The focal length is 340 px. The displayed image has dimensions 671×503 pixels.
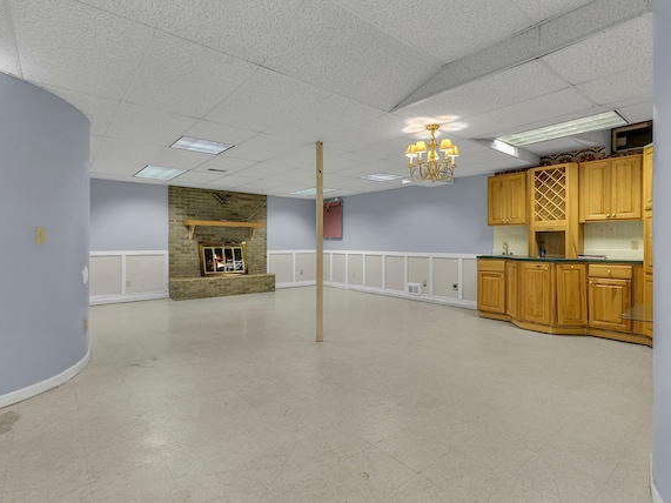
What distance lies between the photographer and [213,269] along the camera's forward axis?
8.67 m

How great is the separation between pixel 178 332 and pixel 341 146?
11.8 ft

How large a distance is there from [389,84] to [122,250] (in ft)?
23.3

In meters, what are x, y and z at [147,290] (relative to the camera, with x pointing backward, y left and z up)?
(-7.97, 4.30, -0.90)

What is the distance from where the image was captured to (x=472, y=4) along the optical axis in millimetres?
2048

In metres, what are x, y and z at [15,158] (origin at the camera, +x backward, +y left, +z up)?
(-2.86, 2.60, 0.76)

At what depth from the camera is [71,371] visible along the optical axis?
3.34 metres

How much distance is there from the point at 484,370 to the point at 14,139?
4670 mm

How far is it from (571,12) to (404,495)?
9.88 feet

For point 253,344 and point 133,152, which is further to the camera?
point 133,152

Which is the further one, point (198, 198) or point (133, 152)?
point (198, 198)

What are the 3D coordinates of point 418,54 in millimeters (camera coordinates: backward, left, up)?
(-2605, -638, 1497)

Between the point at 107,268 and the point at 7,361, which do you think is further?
the point at 107,268

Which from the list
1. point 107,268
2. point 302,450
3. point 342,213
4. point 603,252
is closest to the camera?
point 302,450

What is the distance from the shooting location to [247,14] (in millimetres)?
2130

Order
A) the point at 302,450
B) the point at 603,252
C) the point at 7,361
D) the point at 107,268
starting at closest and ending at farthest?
the point at 302,450 < the point at 7,361 < the point at 603,252 < the point at 107,268

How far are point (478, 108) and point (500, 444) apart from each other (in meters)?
3.00

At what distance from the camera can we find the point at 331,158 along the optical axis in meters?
5.60

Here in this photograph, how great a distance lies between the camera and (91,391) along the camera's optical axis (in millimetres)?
3021

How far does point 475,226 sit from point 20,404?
7.01m

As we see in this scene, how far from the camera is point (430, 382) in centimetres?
317

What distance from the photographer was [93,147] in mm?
5012

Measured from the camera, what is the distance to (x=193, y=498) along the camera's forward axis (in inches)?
67.7
